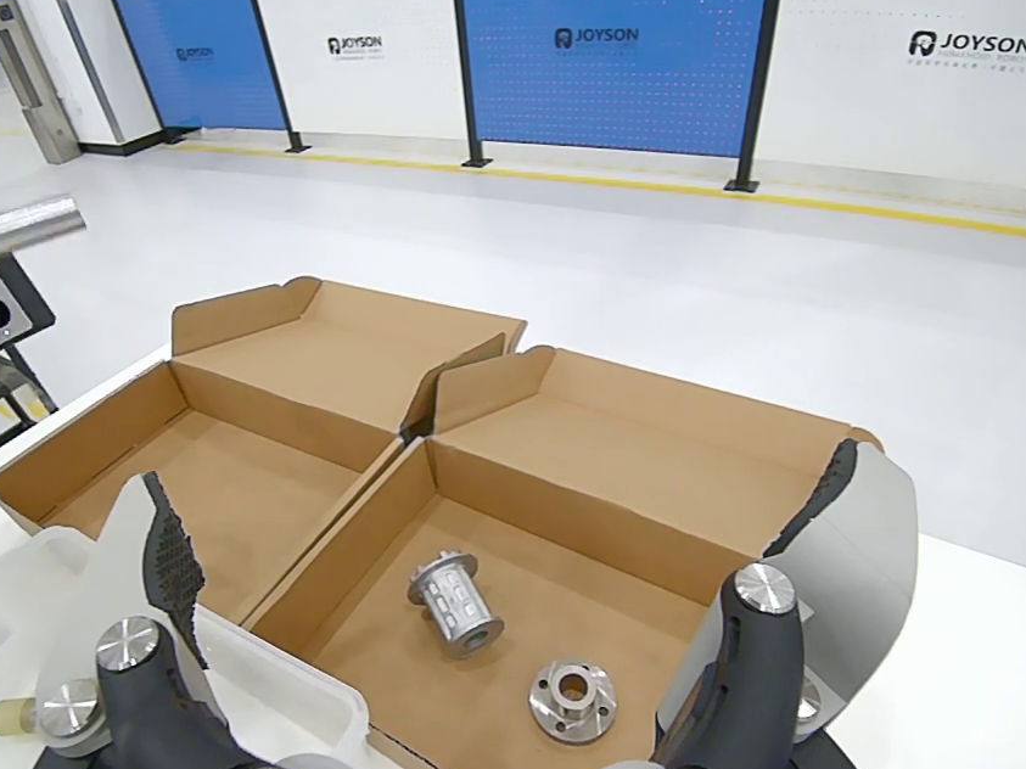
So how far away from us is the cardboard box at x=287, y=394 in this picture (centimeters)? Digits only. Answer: 56.6
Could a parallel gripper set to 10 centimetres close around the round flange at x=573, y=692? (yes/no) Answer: yes
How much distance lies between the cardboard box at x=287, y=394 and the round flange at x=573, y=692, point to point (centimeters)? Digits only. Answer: 37.6
